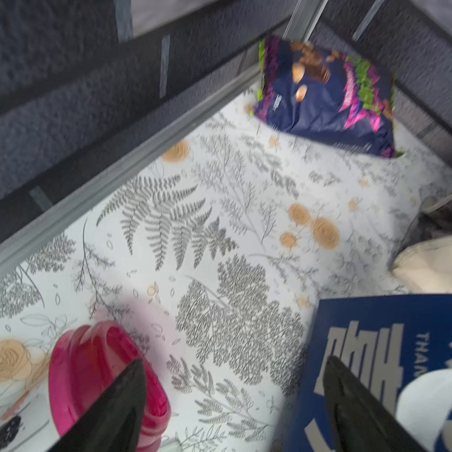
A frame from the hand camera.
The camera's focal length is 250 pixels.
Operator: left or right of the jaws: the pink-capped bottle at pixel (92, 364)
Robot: left
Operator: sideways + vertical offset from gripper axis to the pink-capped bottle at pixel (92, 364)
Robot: left by 0.080 meters, down by 0.045 meters
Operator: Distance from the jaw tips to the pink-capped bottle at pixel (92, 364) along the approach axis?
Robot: about 0.034 meters
